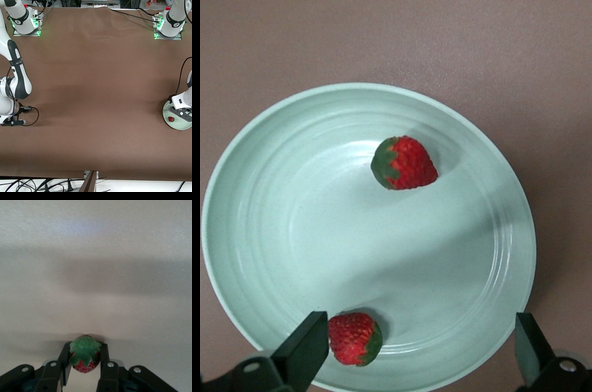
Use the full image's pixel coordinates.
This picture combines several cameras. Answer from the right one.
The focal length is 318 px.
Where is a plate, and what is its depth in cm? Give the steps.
Location: (269, 148)
Edge pixels: (202, 237), (535, 237)
Apparent size = 535 − 202 = 333 px
Physical size ≈ 19.4 cm
Depth = focal length × physical size / apparent size = 318 × 19.4 / 333 = 18.5 cm
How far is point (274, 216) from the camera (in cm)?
20.3
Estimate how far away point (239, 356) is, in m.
0.24
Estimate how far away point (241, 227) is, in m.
0.20
